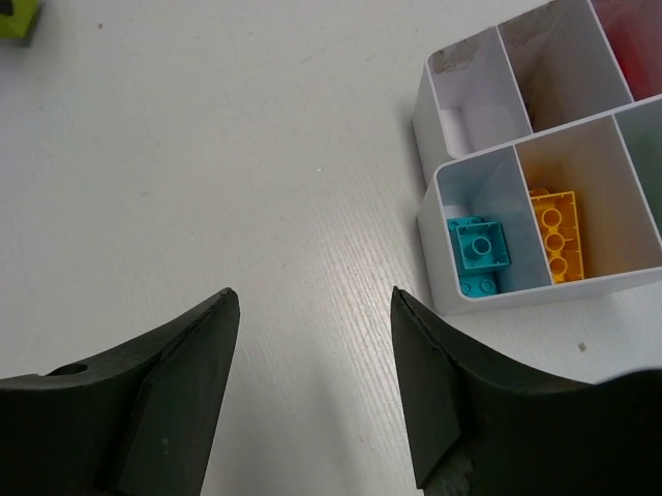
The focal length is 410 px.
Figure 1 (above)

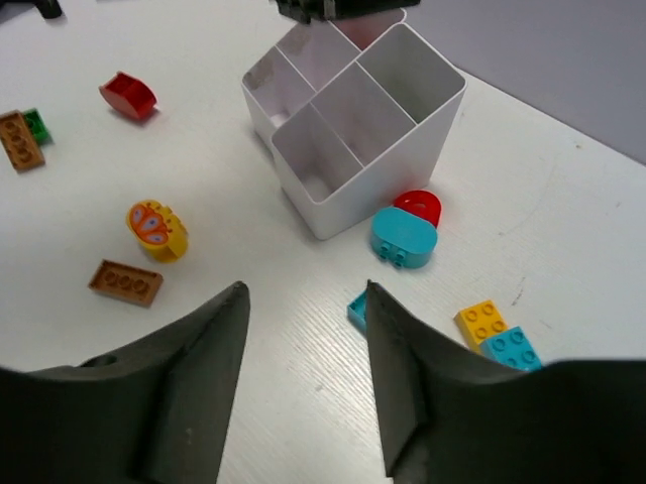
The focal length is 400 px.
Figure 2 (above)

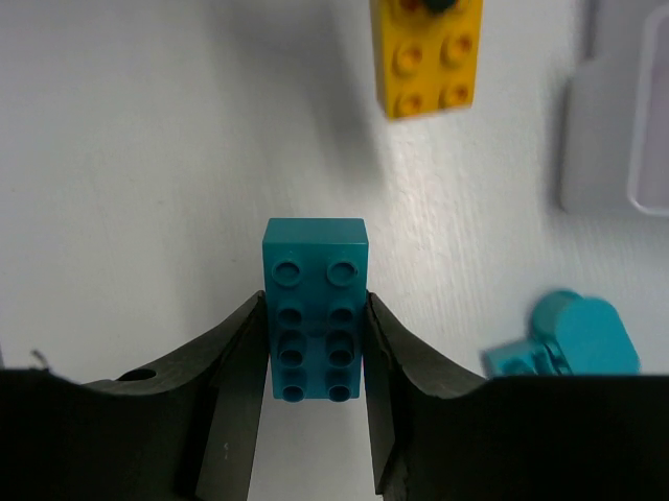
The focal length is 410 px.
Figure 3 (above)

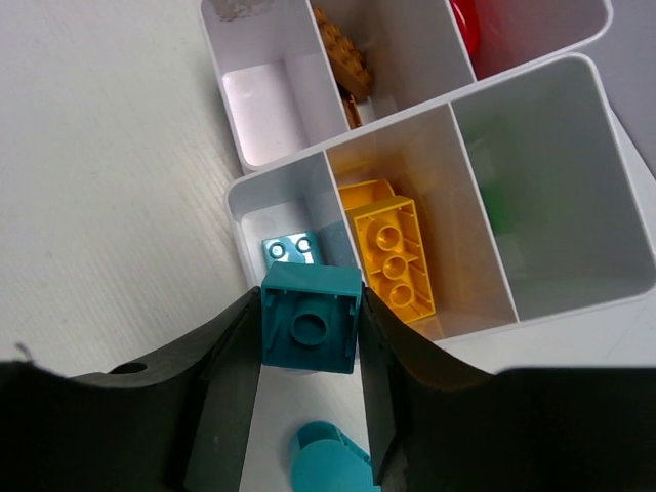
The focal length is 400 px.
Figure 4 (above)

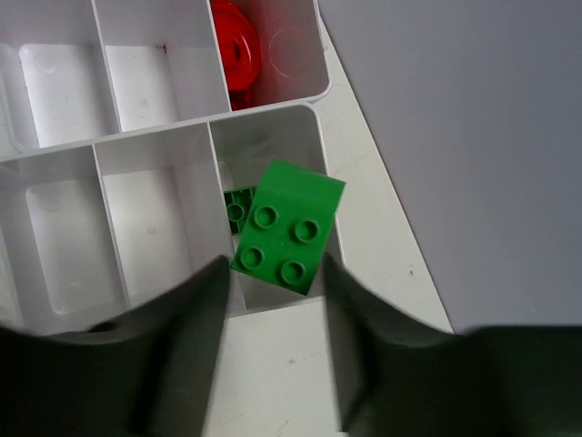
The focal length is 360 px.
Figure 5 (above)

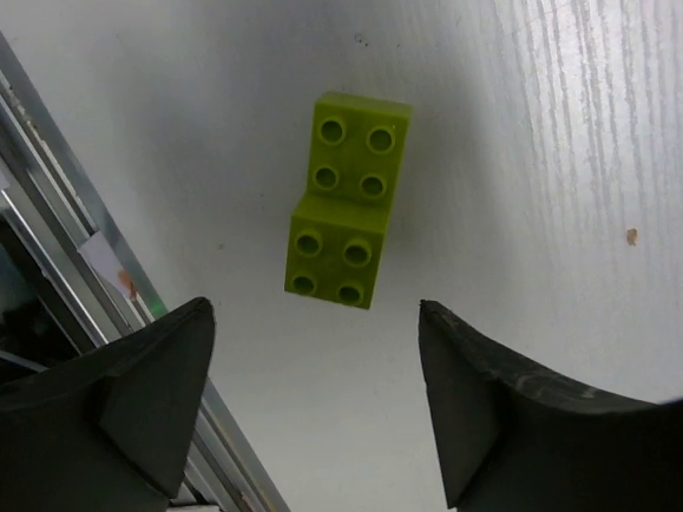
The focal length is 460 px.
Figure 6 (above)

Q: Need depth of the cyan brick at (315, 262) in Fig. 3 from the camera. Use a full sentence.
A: The depth of the cyan brick at (315, 262) in Fig. 3 is 12.3 centimeters.
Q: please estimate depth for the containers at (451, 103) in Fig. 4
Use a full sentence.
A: The photo places the containers at (451, 103) in Fig. 4 at a depth of 16.2 centimeters.
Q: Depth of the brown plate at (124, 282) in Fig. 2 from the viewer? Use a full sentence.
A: The brown plate at (124, 282) in Fig. 2 sits 38.5 centimeters from the camera.
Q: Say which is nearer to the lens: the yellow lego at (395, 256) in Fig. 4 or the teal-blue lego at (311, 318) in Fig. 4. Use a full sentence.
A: Comparing the yellow lego at (395, 256) in Fig. 4 with the teal-blue lego at (311, 318) in Fig. 4, the nearer to the camera is the teal-blue lego.
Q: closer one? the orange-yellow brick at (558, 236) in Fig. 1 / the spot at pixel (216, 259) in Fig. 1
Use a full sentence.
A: Of the orange-yellow brick at (558, 236) in Fig. 1 and the spot at pixel (216, 259) in Fig. 1, the one in front from the camera's view is the orange-yellow brick at (558, 236) in Fig. 1.
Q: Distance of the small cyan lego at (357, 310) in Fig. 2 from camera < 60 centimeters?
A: Yes
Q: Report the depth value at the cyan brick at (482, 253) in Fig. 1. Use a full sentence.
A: The cyan brick at (482, 253) in Fig. 1 sits 27.6 centimeters from the camera.
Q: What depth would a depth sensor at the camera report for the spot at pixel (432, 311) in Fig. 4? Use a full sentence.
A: The camera sees the spot at pixel (432, 311) in Fig. 4 at a depth of 21.2 centimeters.
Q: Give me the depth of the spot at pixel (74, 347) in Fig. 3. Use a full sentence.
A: The photo places the spot at pixel (74, 347) in Fig. 3 at a depth of 27.9 centimeters.
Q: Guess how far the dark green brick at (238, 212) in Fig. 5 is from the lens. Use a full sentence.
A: From the look of it, the dark green brick at (238, 212) in Fig. 5 is 25.3 centimeters from the camera.
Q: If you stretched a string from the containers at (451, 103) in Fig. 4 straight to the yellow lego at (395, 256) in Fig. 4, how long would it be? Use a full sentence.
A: The segment joining the containers at (451, 103) in Fig. 4 and the yellow lego at (395, 256) in Fig. 4 has a length of 7.6 centimeters.
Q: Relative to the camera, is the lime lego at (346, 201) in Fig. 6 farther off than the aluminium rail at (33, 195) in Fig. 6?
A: No
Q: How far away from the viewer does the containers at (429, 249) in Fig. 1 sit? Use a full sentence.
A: The distance from the camera to the containers at (429, 249) in Fig. 1 is 30.4 centimeters.
